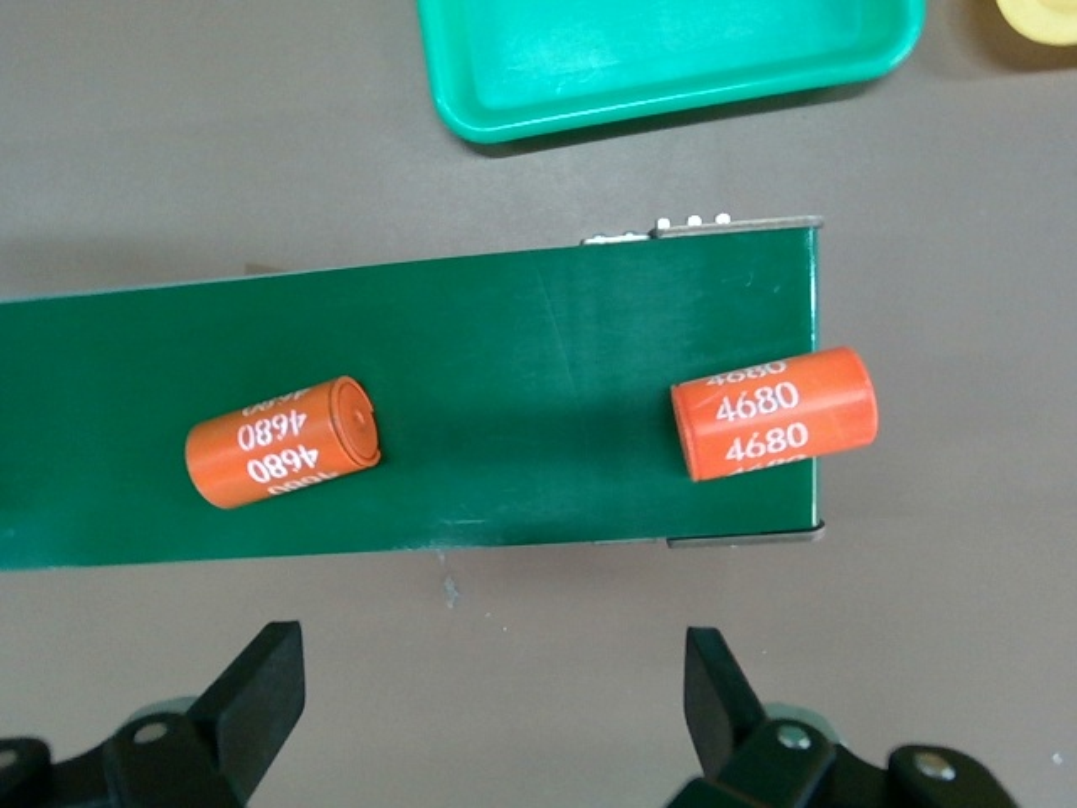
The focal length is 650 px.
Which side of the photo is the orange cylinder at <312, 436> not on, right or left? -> Right.
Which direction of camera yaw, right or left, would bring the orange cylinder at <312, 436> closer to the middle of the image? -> Left.
